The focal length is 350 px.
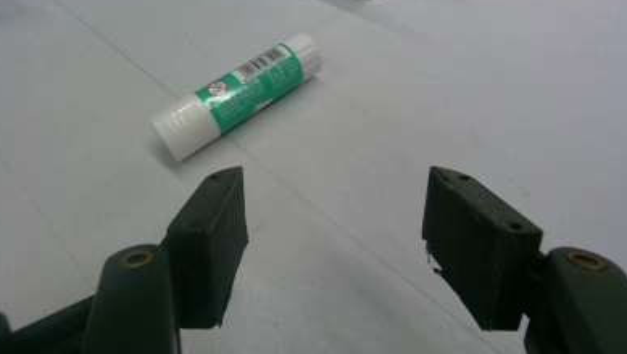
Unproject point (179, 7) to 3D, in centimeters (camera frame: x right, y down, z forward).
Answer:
(-9.9, -12.7, 25.5)

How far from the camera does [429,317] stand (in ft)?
0.452

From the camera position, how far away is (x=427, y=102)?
19.7 cm

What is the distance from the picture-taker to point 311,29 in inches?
9.22

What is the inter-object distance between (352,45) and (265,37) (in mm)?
58

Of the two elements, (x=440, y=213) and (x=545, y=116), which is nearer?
(x=440, y=213)

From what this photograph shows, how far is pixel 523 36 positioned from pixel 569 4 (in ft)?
0.168

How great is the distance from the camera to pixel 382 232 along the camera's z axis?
157mm

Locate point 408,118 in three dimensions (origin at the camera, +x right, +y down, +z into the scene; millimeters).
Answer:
(51, -32, 191)

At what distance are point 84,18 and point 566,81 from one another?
32.5 centimetres

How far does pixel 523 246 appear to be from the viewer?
2.77 inches

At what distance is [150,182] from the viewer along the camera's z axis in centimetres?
17.4

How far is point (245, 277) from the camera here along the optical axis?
5.81 inches

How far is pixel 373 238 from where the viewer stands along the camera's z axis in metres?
0.155

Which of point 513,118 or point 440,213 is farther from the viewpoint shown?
point 513,118

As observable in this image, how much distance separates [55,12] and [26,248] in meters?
0.200

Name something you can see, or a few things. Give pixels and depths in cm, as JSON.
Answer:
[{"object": "glue stick", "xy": [234, 94], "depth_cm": 17.4}]

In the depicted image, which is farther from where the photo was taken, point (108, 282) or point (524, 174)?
point (524, 174)
